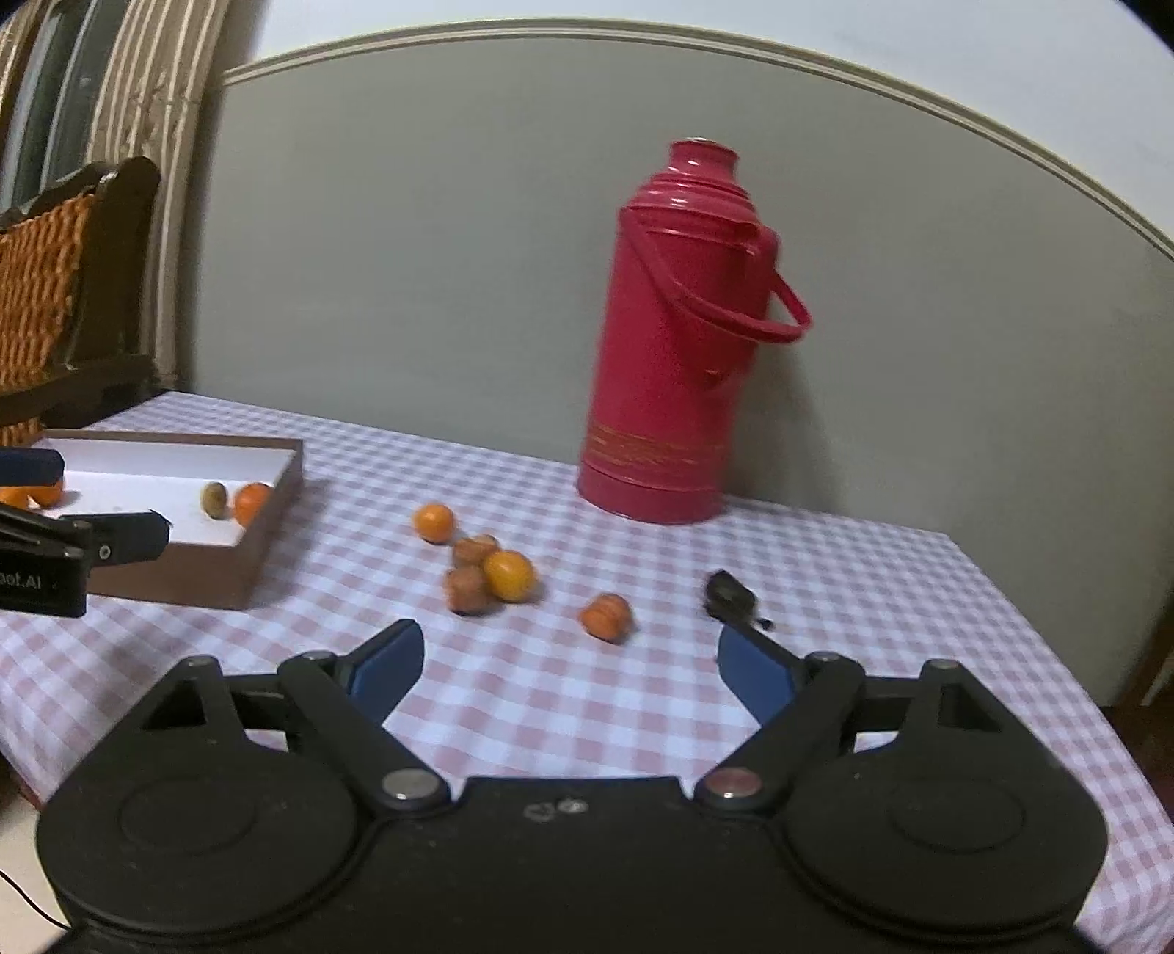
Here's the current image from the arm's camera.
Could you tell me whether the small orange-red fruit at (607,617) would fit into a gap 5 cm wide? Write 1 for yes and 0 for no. 1
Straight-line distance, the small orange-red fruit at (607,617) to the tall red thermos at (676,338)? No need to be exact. Around 26 cm, point to point.
